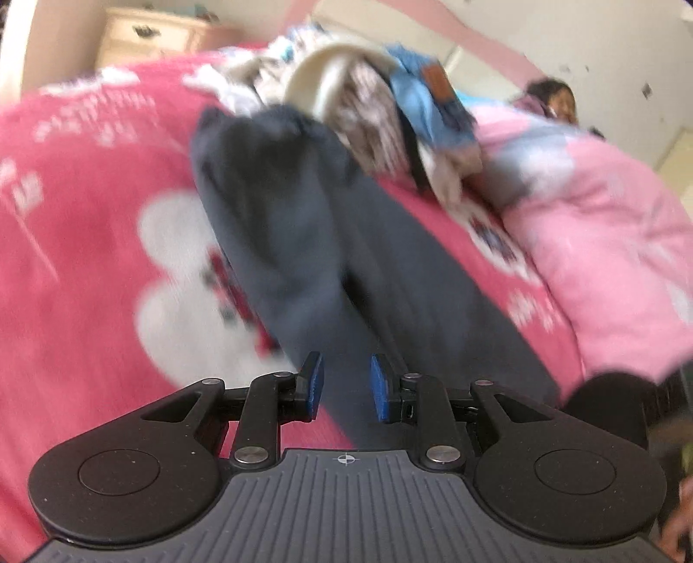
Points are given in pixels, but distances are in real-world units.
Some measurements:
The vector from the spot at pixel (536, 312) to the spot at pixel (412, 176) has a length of 28.4 centimetres.
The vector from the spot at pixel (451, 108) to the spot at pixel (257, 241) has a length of 39.8 centimetres.
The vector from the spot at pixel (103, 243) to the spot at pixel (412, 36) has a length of 144.1 centimetres.
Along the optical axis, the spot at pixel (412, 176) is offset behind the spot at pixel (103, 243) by 30.3 centimetres.
